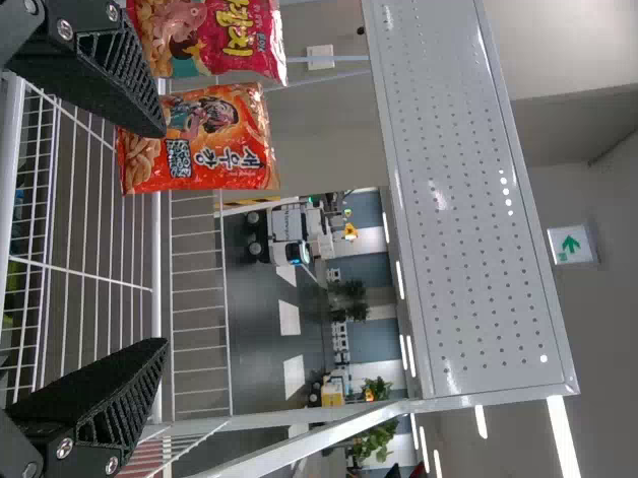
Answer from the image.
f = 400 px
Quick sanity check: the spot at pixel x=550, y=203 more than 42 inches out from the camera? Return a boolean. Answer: true
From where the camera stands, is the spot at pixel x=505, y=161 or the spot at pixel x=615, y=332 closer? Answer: the spot at pixel x=505, y=161
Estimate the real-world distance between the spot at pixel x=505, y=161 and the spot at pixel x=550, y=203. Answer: 85 inches
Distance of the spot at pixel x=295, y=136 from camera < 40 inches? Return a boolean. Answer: false
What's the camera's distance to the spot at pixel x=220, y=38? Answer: 23 inches
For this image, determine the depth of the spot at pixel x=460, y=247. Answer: 21 inches
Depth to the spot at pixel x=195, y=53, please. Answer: 23 inches
